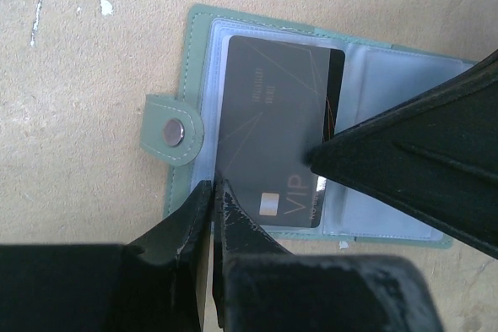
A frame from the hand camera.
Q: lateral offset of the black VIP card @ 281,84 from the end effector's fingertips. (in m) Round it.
right: 0.03
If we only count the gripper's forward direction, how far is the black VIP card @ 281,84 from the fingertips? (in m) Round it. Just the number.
0.03
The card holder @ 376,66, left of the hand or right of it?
right
